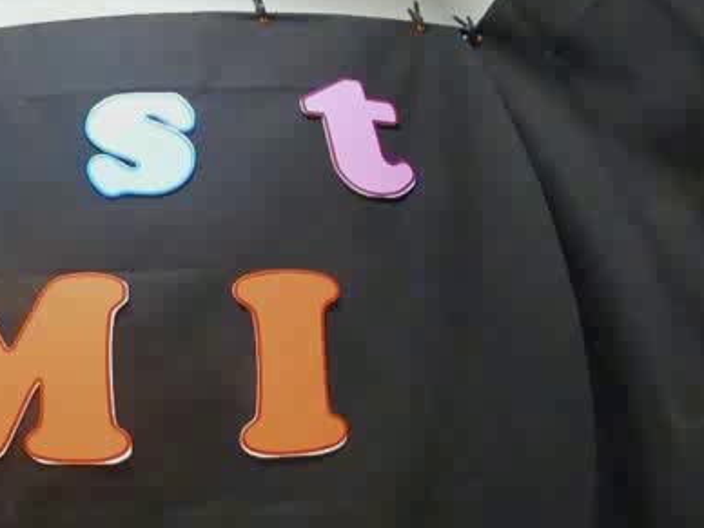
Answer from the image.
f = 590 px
Q1. So how far away from us is the spot at pixel (331,120) in this picture in mm?
A1. About 1180 millimeters.

Q2. Distance of the spot at pixel (481,62) from the lens in mm?
A2. About 1409 millimeters.

Q3. I need to know: is the spot at pixel (100,131) over 800 millimeters from the camera? (Y/N)
A3. Y.

Q4. Check which of the spot at pixel (287,234) and the spot at pixel (180,481) is farther from the camera.
A4. The spot at pixel (287,234).

Q5. Of the spot at pixel (483,176) and the spot at pixel (196,441), which one is farther from the camera?
A5. The spot at pixel (483,176).

